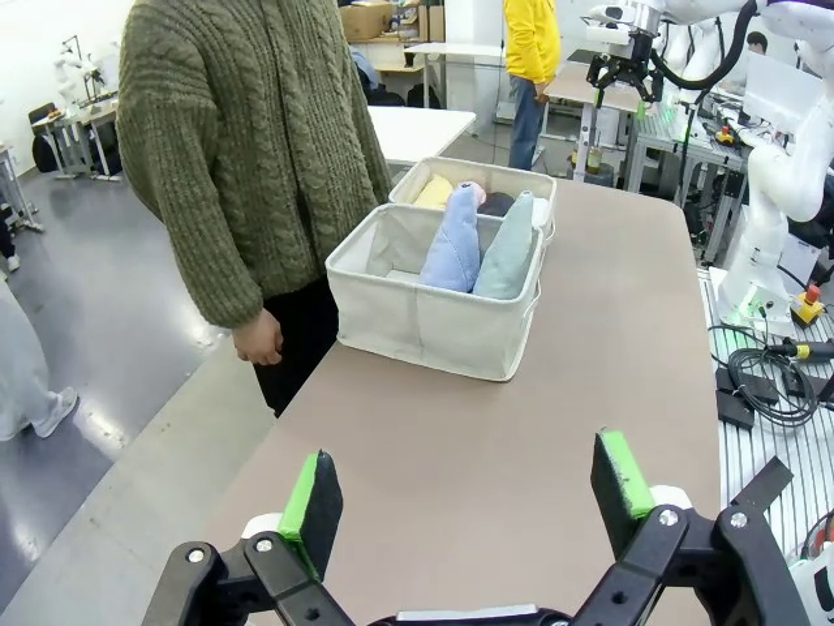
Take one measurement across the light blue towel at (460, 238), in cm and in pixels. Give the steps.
Actual size ≈ 6.4 cm
Endpoints: (438, 230), (478, 245)
Apparent size = sqrt((478 - 438)^2 + (245 - 230)^2) = 43 px
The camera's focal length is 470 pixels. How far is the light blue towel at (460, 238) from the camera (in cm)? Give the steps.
Depth = focal length * actual size / apparent size = 470 * 6.4 / 43 = 70.0 cm
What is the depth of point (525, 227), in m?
0.657
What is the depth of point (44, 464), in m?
1.481
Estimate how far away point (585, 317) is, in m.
0.758
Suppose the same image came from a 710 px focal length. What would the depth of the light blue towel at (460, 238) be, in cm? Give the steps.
Depth = focal length * actual size / apparent size = 710 * 6.4 / 43 = 105.7 cm
